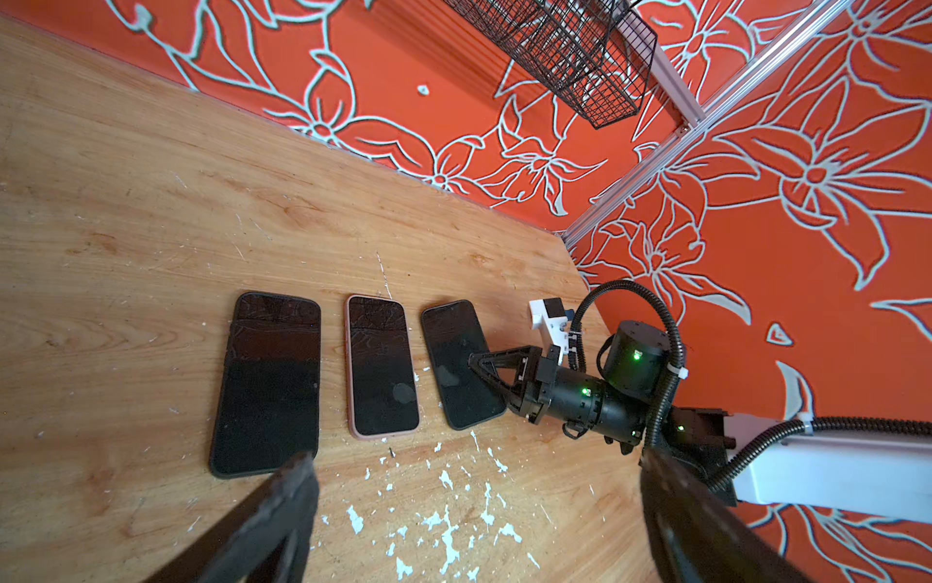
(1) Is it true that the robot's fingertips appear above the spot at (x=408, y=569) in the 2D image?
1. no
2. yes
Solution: 2
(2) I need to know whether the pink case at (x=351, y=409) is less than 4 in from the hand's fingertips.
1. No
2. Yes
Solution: 1
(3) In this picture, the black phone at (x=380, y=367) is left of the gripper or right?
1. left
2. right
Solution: 1
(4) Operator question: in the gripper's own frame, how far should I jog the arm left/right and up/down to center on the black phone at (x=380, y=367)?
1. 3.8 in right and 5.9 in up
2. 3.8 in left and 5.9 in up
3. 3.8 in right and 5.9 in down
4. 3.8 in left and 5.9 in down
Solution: 4
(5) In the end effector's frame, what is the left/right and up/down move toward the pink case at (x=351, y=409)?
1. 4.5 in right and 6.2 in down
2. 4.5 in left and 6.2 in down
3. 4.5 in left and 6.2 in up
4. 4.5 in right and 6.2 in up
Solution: 2
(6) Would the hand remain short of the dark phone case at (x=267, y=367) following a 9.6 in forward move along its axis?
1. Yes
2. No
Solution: 2
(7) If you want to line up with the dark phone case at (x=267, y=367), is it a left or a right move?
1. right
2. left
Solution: 2
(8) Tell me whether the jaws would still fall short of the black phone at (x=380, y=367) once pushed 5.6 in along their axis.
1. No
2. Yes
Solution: 2
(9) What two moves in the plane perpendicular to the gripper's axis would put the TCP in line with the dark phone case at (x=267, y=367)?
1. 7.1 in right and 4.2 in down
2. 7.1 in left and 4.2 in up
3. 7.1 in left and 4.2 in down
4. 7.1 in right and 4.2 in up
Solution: 3
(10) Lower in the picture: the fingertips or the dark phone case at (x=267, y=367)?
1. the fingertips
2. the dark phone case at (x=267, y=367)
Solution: 1
